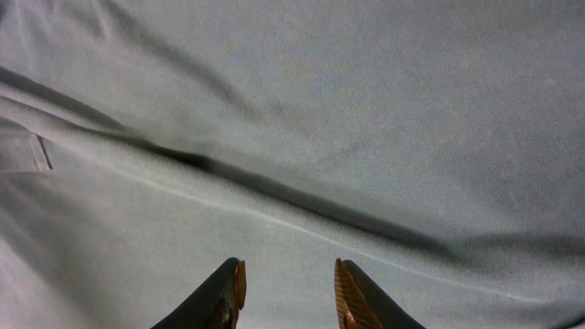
What lateral offset do the fingertips have to make up to be aligned with the fabric @ (x=287, y=135)? Give it in inches. Reply in plain English. -> From here, 0.1 in left.
How far does the hand need to go straight ahead to be even with the fabric @ (x=287, y=135)? Give it in inches. Reply in plain English. -> Around 5.0 in to go.
